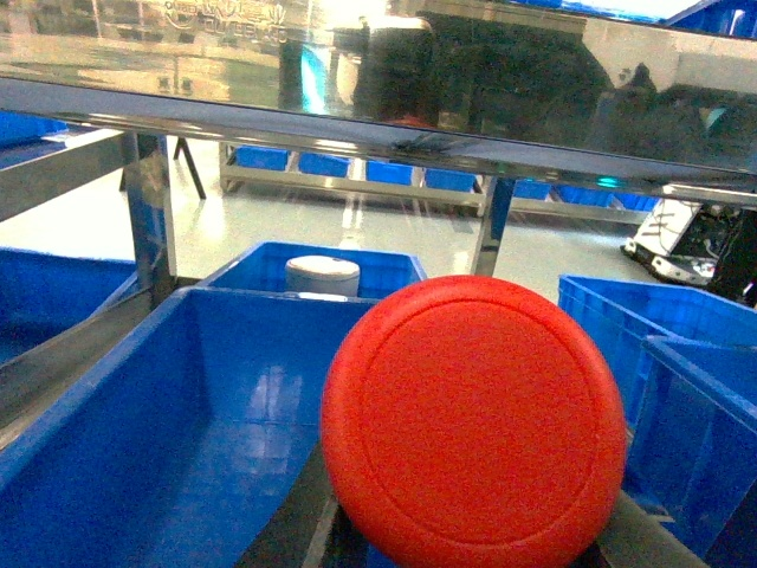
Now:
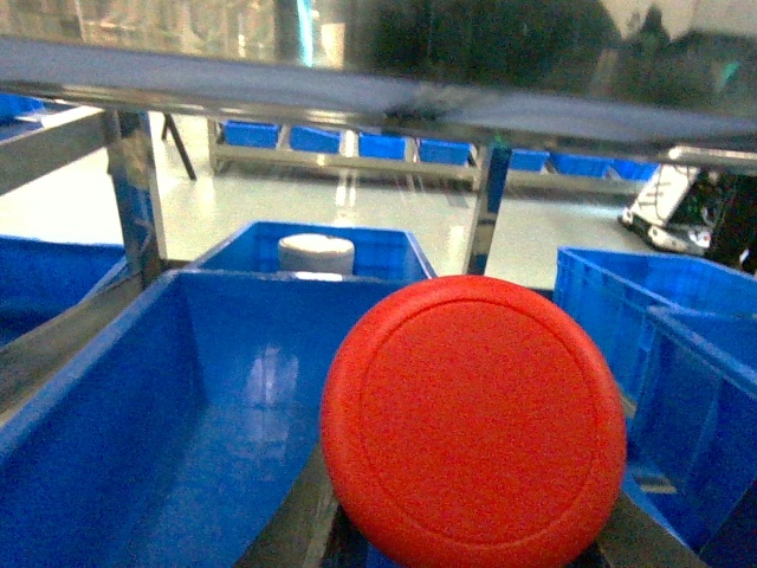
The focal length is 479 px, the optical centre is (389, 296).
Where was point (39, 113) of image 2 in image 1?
[63, 133]
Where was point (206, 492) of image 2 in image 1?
[208, 506]
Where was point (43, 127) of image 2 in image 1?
[66, 147]
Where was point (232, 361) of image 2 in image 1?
[238, 377]
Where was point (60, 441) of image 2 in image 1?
[75, 448]
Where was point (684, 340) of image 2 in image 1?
[680, 368]
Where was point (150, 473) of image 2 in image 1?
[155, 485]
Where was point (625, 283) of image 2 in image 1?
[624, 312]
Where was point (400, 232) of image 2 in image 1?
[405, 256]
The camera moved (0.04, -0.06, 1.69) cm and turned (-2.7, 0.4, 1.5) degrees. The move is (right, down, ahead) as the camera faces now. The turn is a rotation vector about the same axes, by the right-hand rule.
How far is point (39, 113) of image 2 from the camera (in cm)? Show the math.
Same point in image 1: (63, 133)
Lens distortion: small
Corrected for the turn = (63, 133) rotated by (2.7, -0.4, -1.5) degrees = (48, 115)
Parallax in x = 48 - 39 = 9 px, too small to triangulate
Depth: about 72.7 cm
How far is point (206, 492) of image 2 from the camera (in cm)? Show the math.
Same point in image 1: (208, 506)
Lens distortion: small
Corrected for the turn = (208, 506) rotated by (2.7, -0.4, -1.5) degrees = (213, 485)
Parallax in x = 213 - 206 = 7 px, too small to triangulate
Depth: about 46.2 cm
